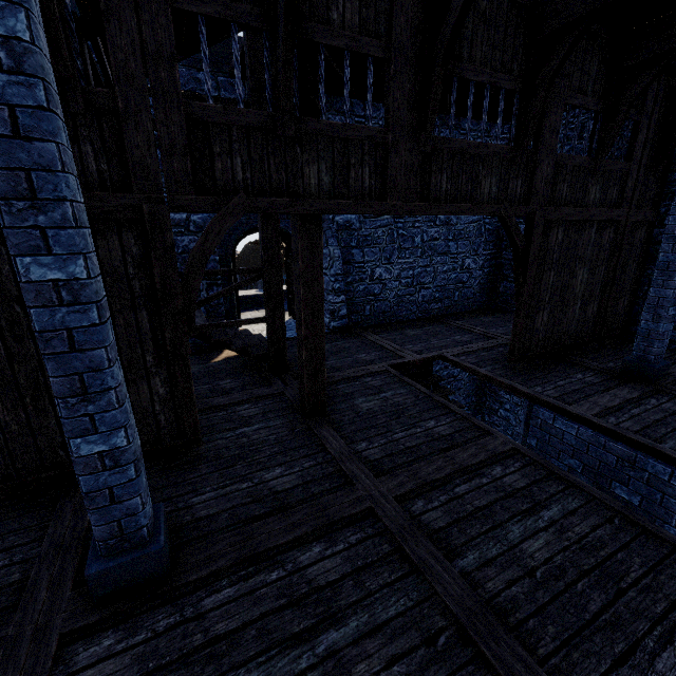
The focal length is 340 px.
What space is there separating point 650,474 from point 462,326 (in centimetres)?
599

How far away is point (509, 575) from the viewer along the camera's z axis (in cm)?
287

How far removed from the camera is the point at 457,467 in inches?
163

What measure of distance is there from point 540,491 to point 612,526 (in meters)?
0.64

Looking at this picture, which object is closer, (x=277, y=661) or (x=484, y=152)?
(x=277, y=661)

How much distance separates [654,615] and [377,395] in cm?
399

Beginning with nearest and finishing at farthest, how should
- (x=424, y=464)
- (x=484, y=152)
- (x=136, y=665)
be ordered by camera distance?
(x=136, y=665) < (x=424, y=464) < (x=484, y=152)

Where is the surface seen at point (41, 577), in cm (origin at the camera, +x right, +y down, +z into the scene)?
(-251, 203, 286)

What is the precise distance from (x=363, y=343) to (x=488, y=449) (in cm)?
469

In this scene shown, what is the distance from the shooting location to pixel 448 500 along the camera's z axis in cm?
368

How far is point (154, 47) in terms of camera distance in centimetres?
317

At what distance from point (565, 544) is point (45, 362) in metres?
4.47

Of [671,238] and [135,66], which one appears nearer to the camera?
[135,66]

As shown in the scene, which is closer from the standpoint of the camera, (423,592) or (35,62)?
(35,62)

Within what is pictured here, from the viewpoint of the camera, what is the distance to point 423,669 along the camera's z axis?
2.26 meters

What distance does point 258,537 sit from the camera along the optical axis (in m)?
3.22

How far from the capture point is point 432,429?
16.3ft

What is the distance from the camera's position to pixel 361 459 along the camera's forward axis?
433 centimetres

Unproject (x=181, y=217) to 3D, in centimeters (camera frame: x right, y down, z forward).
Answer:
(-343, -264, 739)

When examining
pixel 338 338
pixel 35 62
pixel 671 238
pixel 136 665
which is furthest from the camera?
pixel 338 338

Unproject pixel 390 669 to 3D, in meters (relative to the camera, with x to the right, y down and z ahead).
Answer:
(0.35, 2.22, 2.27)

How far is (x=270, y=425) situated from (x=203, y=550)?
2159mm

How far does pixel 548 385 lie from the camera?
6.34 meters
